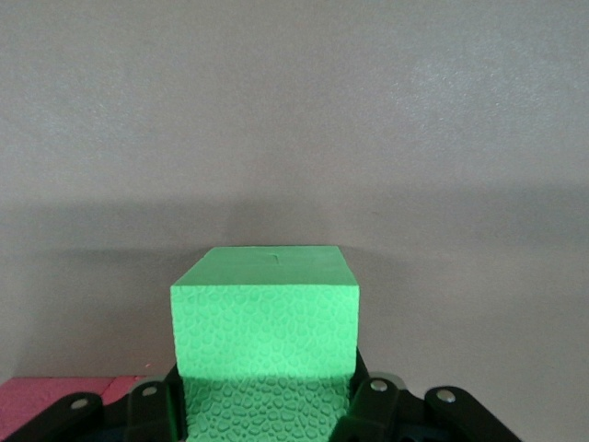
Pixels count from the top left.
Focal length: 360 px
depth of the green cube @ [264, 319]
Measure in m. 0.114
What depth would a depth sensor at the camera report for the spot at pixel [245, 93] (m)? 0.163
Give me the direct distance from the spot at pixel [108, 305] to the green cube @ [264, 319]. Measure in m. 0.113
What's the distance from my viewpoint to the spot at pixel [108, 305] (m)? 0.184
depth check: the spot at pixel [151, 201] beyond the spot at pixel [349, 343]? yes
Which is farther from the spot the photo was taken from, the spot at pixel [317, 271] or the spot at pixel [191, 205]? spot at pixel [191, 205]
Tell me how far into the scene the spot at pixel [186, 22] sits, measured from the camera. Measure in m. 0.158
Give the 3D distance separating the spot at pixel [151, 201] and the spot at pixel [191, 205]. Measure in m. 0.020
